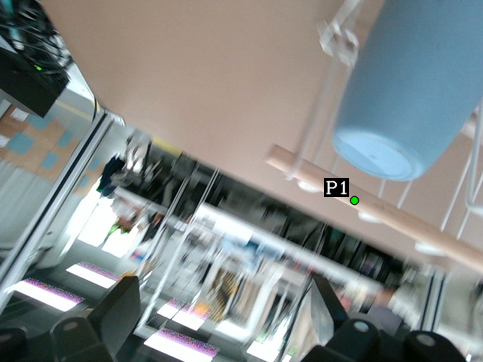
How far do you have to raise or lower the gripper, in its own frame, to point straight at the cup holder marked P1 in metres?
Looking through the wrist camera, the vertical separation between the gripper's forward line and the cup holder marked P1 is 0.049 metres up.

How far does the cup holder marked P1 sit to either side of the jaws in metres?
The off-center distance of the cup holder marked P1 from the gripper centerline is 0.084 metres to the right.

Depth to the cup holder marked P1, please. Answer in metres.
The distance between the camera and the cup holder marked P1 comes out to 0.195 metres.

